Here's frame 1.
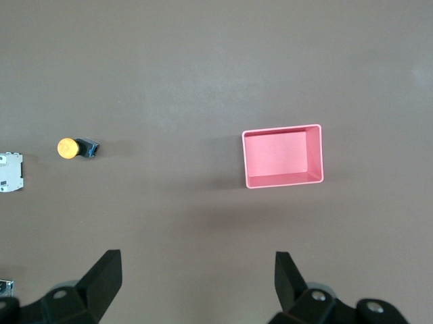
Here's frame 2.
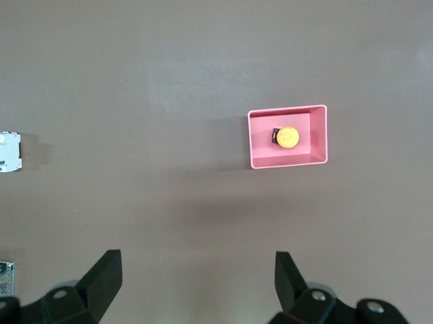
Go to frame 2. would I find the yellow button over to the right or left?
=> right
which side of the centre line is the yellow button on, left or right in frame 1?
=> left
